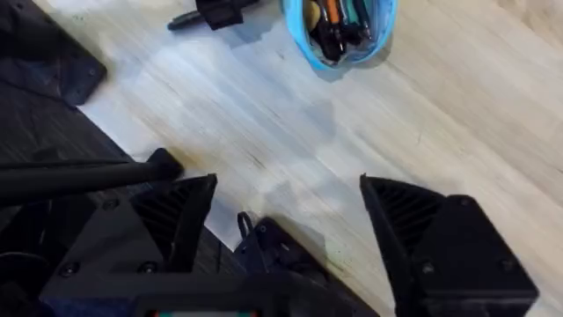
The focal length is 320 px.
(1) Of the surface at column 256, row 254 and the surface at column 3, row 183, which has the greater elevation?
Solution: The surface at column 3, row 183
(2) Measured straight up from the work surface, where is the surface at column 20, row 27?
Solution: 0.067 metres
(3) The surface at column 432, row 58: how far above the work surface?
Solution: 0.000 metres
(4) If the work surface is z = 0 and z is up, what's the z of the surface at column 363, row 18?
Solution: 0.031 metres
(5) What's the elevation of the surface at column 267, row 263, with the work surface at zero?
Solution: 0.017 metres
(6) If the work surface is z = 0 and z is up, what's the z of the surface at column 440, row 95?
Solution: 0.000 metres
